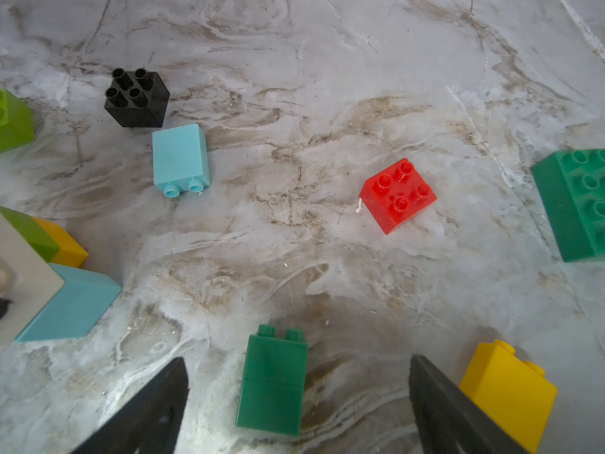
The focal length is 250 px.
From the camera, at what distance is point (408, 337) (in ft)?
0.487

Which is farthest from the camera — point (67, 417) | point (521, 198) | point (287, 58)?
point (287, 58)

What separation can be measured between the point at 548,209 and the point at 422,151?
0.086 meters

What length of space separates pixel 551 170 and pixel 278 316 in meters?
0.194

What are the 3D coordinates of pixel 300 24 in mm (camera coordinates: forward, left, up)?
(224, 3, 167)

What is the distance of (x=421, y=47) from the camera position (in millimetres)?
216

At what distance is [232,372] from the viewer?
143 millimetres

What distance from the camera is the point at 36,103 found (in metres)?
0.200

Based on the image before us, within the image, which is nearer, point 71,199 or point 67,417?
point 67,417

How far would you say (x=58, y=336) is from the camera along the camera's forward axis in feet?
0.418

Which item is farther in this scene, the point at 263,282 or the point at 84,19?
the point at 84,19

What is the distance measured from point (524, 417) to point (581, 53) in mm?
267

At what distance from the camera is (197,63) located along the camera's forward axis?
0.693 ft

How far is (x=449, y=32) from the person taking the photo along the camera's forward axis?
22.1cm

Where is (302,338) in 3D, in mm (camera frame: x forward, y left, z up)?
(140, 0, -57)

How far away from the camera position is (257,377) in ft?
0.421

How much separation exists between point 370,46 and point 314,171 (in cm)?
12.3
